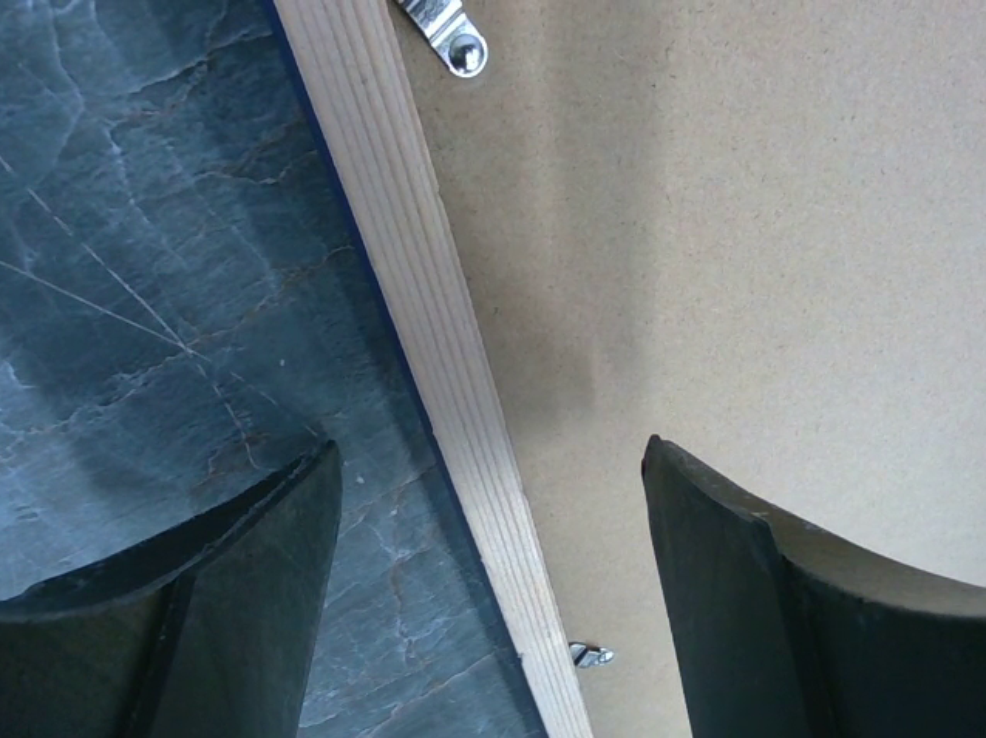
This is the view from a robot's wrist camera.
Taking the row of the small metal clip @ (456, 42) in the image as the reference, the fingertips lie below it.
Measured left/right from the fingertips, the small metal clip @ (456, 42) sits 0.5 centimetres left.
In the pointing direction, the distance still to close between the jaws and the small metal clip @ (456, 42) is 3.0 centimetres.
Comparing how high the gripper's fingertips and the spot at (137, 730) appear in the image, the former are higher.
